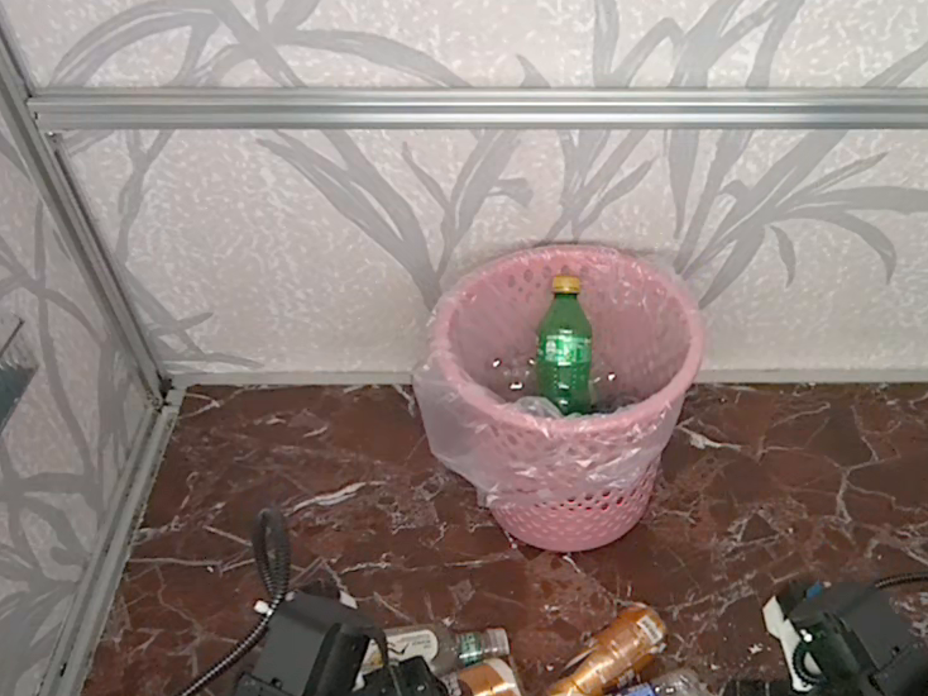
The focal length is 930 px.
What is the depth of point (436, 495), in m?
1.122
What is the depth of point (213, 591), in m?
1.040
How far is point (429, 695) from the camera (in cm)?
70.7
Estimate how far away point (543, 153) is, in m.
1.039
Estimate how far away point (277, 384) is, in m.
1.253
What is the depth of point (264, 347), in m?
1.252
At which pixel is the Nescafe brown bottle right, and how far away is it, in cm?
(622, 652), 93.0 cm
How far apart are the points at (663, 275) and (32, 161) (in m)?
0.681
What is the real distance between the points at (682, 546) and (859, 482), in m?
0.246
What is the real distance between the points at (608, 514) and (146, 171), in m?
0.645
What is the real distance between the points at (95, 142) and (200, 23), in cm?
20.1
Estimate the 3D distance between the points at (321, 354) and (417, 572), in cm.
37.7
